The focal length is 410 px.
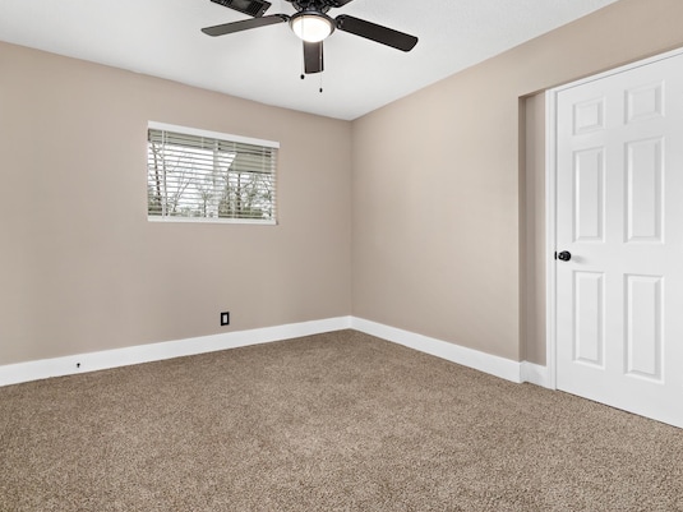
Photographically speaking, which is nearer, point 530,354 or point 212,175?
point 530,354

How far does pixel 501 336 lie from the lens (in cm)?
316

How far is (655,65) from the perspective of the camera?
2.27 meters

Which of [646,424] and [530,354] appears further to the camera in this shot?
[530,354]

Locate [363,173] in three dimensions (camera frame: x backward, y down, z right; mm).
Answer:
(-4701, -957, 259)

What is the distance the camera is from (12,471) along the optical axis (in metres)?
1.96

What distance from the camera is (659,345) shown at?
231 cm

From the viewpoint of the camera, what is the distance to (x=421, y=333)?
3.93m

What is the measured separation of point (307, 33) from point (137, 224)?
2.32 meters

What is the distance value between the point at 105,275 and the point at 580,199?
12.1ft

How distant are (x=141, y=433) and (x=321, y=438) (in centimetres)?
99

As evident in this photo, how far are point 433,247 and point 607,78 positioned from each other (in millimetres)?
1858

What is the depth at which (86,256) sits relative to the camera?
135 inches

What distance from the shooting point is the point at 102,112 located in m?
3.47

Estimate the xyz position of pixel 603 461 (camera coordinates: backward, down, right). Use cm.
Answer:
(-192, 99, 126)

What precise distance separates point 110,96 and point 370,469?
11.4 feet

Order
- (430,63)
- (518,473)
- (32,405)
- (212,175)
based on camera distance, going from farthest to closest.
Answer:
(212,175), (430,63), (32,405), (518,473)

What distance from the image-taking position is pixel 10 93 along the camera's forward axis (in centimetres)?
313

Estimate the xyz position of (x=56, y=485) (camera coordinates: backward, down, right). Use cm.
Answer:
(-185, 98, -121)

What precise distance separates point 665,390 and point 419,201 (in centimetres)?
239

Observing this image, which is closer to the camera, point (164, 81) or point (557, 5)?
point (557, 5)

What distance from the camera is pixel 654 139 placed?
7.51 feet

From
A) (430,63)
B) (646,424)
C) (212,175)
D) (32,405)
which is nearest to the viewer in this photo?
(646,424)
